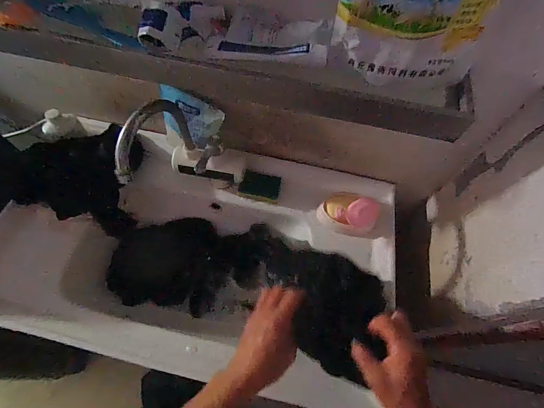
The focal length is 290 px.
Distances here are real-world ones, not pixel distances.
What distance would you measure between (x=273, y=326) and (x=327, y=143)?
0.433 meters

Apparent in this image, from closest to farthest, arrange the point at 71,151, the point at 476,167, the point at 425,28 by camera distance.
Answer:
the point at 425,28
the point at 476,167
the point at 71,151

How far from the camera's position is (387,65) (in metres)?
0.349

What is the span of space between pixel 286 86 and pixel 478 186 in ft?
1.320

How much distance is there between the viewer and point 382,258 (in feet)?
1.911

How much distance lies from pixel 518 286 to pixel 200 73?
1.923 ft

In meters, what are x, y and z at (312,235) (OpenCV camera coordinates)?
(0.087, 0.068, 0.610)

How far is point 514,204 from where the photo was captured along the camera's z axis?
1.343ft

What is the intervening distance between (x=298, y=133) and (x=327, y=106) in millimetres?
84

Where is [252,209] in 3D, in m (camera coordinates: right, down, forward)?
(-0.045, 0.013, 0.655)

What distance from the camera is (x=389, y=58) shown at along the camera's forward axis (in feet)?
1.124

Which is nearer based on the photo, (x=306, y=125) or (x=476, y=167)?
(x=476, y=167)

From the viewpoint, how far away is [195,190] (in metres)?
0.665

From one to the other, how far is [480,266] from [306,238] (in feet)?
0.996

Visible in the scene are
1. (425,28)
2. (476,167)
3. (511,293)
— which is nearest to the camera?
(425,28)

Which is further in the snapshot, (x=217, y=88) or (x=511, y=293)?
(x=217, y=88)

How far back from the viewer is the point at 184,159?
599 millimetres

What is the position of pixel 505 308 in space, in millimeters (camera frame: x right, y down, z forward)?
(318, 143, 388)

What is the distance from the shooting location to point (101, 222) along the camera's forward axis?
612 mm

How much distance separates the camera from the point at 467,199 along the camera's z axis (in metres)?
0.519

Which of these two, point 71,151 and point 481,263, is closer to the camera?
point 481,263

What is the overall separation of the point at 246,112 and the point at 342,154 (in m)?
0.242

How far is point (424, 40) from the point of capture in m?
0.321
